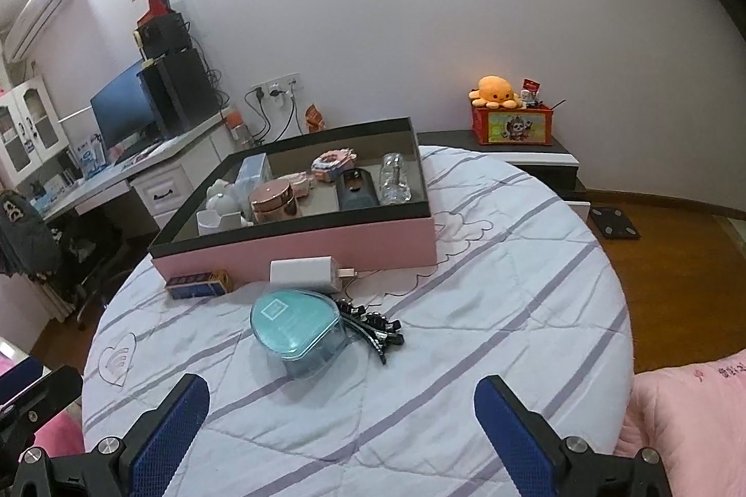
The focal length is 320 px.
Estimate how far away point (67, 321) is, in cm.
172.6
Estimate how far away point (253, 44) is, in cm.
109.2
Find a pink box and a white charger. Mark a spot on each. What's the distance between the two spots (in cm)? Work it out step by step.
Pink box: pixel (294, 245), depth ≈ 25.9 cm
White charger: pixel (304, 273), depth ≈ 23.7 cm
Offset across the image ≈ 2.7 cm
Depth offset = 25.9 − 23.7 = 2.2 cm
Total distance = √(offset across the image² + depth offset²) = √(2.7² + 2.2²) = 3.5 cm
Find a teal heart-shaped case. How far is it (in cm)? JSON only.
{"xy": [297, 330], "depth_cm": 20.3}
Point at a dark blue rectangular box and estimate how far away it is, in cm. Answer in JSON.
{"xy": [197, 286], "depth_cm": 29.4}
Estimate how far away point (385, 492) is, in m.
0.141
